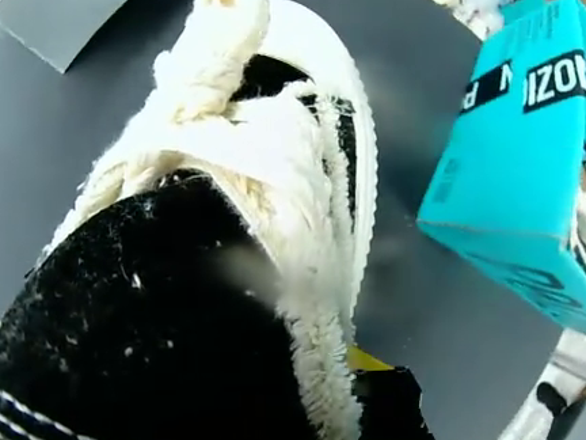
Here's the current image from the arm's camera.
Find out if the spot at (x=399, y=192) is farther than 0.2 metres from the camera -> Yes
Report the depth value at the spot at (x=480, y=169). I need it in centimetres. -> 18.4 centimetres
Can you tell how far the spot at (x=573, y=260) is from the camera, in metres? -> 0.101 metres
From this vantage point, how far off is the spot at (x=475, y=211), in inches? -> 6.8 inches
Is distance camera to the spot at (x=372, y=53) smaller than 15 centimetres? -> No
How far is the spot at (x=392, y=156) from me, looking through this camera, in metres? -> 0.246 metres
